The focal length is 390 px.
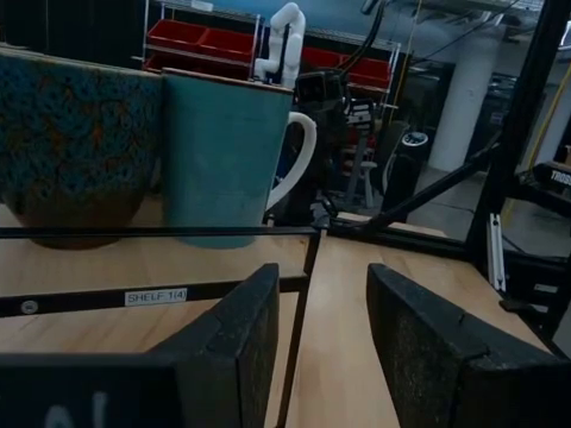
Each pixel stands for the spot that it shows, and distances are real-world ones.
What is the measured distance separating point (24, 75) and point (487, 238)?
0.77m

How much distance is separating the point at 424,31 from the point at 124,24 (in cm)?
380.2

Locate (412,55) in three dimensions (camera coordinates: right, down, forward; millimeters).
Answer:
(1730, -2167, 5213)

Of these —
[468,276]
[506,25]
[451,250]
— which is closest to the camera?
[468,276]

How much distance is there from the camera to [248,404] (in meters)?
0.07

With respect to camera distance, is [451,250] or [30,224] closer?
[30,224]

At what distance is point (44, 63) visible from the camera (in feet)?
0.62

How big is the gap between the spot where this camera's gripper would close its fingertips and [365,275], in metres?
0.55

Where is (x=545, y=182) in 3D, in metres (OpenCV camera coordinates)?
(0.546, -0.066, 0.791)

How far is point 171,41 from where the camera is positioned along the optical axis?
172.54 inches

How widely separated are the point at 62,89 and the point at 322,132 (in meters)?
0.42

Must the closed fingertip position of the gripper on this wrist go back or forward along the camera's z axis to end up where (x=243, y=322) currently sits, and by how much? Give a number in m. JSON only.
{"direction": "back", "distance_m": 0.039}

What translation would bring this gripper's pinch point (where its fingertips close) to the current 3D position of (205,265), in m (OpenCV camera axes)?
(-0.065, 0.014, 0.143)

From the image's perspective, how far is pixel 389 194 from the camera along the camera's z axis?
6.463ft

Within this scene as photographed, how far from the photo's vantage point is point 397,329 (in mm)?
83

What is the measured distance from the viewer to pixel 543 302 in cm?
77.9

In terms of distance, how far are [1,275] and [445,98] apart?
5.90 metres

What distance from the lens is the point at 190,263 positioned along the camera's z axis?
250 millimetres

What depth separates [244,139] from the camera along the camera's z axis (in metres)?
0.26

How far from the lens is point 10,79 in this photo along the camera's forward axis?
189mm

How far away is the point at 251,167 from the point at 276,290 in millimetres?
184

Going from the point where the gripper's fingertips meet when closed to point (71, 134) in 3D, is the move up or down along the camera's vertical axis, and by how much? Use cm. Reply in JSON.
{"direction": "up", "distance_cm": 6.2}

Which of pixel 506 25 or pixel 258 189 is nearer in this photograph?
pixel 258 189

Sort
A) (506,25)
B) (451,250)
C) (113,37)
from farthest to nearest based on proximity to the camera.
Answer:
(506,25), (113,37), (451,250)

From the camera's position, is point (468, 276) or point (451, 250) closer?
point (468, 276)

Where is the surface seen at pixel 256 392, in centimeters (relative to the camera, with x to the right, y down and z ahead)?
(-0.6, 3.4, 7.3)

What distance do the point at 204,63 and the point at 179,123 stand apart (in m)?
4.46
